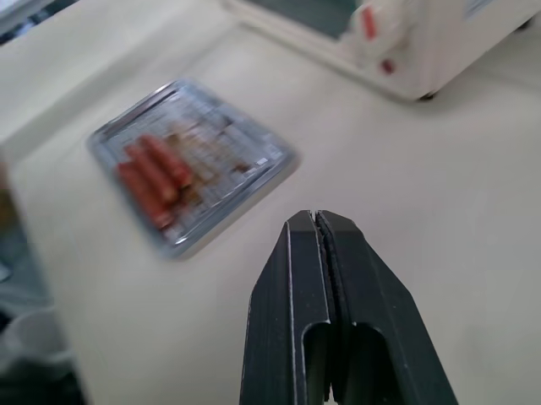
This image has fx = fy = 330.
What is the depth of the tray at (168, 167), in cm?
33.2
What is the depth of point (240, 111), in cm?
34.9
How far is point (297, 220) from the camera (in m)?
0.082
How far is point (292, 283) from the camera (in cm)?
6.3
